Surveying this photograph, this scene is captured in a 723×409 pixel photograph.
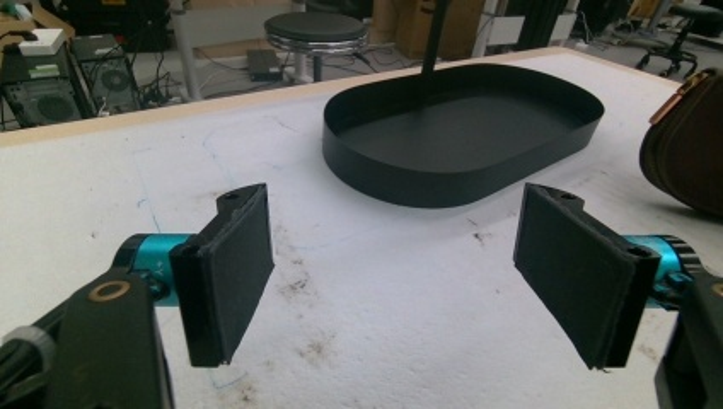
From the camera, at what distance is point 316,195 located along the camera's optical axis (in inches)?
10.28

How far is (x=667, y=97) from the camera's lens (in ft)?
1.57

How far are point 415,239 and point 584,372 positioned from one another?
10.9 centimetres

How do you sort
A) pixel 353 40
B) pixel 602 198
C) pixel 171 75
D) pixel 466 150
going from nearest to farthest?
pixel 602 198, pixel 466 150, pixel 353 40, pixel 171 75

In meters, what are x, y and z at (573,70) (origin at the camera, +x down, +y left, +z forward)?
(-0.199, -0.314, 0.545)

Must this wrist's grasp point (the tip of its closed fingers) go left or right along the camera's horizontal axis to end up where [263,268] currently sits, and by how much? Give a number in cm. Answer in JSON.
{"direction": "left", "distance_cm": 3.6}

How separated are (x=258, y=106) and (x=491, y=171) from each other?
0.23 m

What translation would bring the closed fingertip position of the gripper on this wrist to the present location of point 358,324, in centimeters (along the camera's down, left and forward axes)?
(5.2, 1.1, 6.9)

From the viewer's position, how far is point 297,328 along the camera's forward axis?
178 millimetres

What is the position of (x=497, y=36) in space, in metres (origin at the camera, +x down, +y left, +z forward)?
(-0.976, -0.784, 2.136)

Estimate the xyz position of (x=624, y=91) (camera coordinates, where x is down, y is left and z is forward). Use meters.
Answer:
(-0.151, -0.350, 0.488)

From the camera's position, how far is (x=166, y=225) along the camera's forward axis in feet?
0.74

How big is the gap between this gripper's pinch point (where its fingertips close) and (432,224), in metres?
0.14

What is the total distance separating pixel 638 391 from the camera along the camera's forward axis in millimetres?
165

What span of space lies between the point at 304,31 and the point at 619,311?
3.621 ft

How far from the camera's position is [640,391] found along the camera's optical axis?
0.543 feet

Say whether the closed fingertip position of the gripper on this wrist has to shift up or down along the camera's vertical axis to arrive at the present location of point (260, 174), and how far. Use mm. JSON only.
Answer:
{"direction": "up", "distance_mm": 30}

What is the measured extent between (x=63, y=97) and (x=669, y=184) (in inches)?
57.44

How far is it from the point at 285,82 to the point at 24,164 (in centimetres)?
189.1

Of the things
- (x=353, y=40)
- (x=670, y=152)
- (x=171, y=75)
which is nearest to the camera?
(x=670, y=152)

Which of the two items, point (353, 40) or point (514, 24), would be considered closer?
point (353, 40)

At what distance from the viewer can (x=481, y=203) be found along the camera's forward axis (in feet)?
0.88

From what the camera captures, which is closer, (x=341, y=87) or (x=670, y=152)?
(x=670, y=152)

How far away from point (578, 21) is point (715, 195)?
3.85 m

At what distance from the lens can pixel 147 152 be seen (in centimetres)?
28.8

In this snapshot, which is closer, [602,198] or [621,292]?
[621,292]

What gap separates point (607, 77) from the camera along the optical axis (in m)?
0.53
